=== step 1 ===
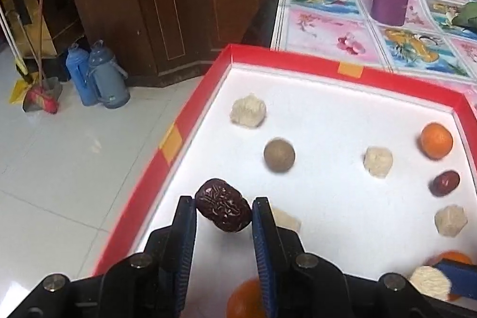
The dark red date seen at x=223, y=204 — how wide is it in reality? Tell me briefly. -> I'd say 17 mm.
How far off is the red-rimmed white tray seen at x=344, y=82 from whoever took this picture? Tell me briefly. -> I'd say 272 mm.
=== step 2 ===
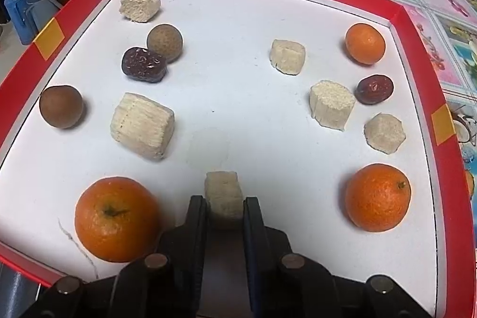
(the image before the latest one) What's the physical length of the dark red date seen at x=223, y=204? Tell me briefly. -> I'd put the dark red date seen at x=223, y=204 at 25 mm.
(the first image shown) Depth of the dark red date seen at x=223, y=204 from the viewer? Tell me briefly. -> It's 118 mm away.
